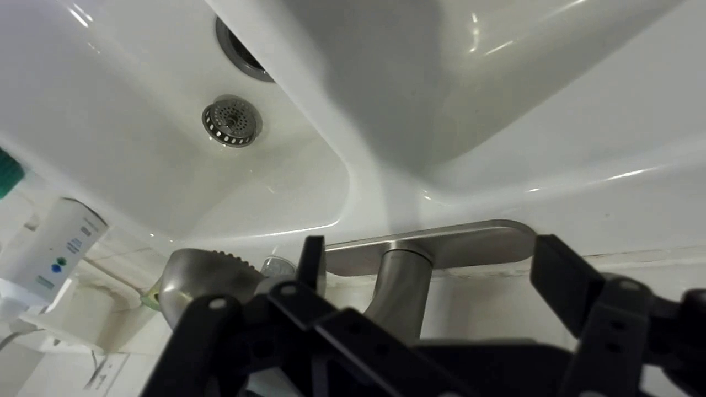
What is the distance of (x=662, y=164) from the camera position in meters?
0.28

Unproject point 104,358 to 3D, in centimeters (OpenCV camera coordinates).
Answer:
(-48.5, 30.3, 78.2)

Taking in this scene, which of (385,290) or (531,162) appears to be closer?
(531,162)

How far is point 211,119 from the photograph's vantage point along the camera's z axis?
62.2 cm

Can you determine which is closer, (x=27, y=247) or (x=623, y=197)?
(x=623, y=197)

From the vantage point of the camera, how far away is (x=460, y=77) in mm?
456

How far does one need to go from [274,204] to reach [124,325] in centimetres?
51.8

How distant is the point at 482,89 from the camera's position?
434mm

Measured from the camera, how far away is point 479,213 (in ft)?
1.20

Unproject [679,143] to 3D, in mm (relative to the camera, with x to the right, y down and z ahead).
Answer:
(219, -40, 274)

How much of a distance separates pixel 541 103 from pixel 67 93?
58.0 centimetres

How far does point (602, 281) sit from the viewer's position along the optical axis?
0.13 m

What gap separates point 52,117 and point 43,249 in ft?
0.56

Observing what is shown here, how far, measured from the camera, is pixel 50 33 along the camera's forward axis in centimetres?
53.5

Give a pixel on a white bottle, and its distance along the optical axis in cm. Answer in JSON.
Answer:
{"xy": [61, 248], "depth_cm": 53.4}

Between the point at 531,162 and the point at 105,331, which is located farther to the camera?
the point at 105,331

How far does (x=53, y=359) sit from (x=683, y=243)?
3.769 ft

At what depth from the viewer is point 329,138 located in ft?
1.24
